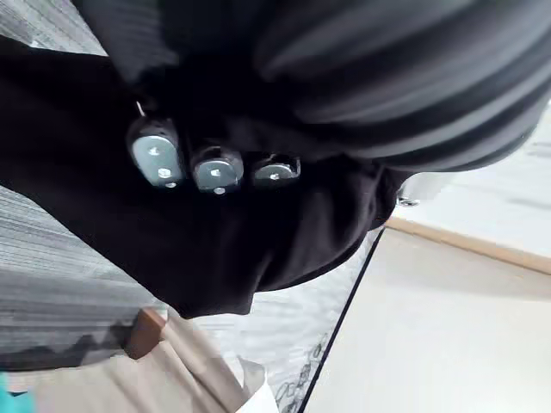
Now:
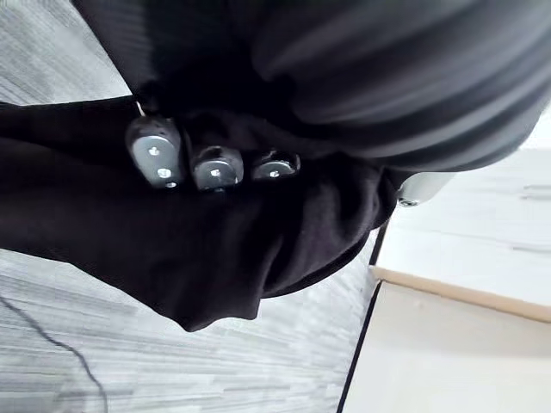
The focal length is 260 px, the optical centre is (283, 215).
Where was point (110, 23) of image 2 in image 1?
on the gripper
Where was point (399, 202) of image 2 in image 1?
on the gripper
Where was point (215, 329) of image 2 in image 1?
hidden
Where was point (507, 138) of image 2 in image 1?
on the gripper
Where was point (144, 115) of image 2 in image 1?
on the gripper
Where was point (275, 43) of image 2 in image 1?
on the gripper
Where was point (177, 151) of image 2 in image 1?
on the gripper
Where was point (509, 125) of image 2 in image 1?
on the gripper
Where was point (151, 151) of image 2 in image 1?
on the gripper
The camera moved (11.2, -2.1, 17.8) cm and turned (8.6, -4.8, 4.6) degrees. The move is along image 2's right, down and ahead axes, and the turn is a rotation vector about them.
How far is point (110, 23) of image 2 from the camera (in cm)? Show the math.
Match in image 1: it moves with the camera, so can't triangulate
Estimated depth ≈ 6.0 cm
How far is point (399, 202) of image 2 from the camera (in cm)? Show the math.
Match in image 1: it moves with the camera, so can't triangulate
Estimated depth ≈ 9.5 cm
